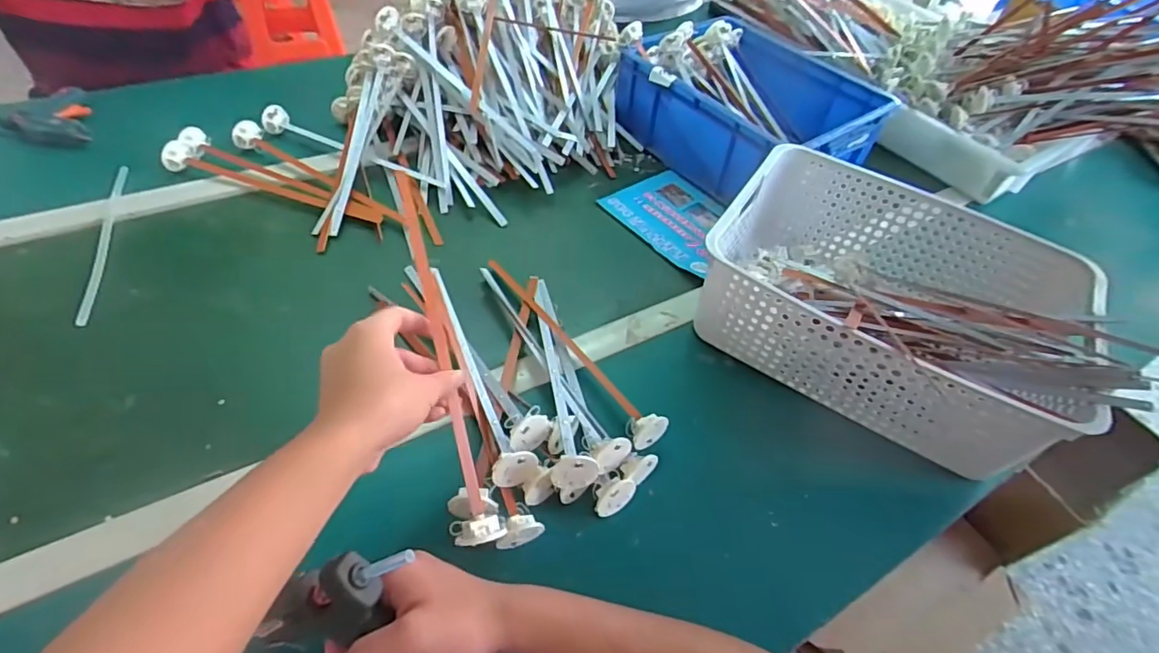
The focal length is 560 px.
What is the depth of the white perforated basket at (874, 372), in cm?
58.6
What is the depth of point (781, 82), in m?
0.784
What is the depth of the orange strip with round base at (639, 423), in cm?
58.7
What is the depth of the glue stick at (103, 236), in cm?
64.0
